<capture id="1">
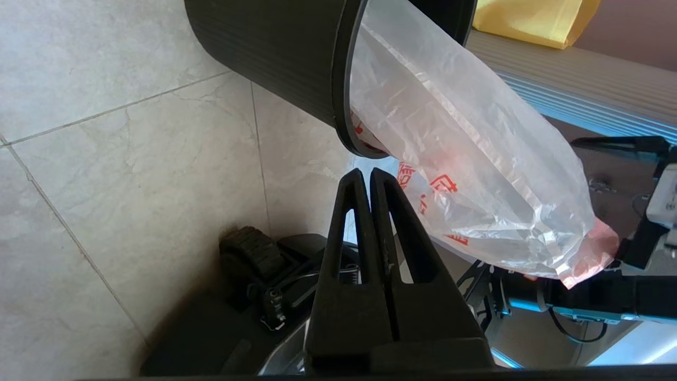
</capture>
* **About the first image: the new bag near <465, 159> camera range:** 0.241 metres
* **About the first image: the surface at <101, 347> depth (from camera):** 0.548 metres
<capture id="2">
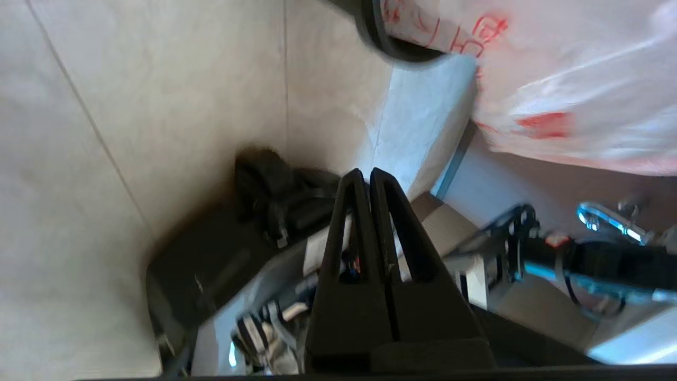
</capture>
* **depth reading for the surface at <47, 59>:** 0.378 metres
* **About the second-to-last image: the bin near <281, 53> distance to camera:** 0.324 metres
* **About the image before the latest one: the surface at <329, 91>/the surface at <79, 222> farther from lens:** the surface at <79, 222>
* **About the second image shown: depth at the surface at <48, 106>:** 0.404 metres
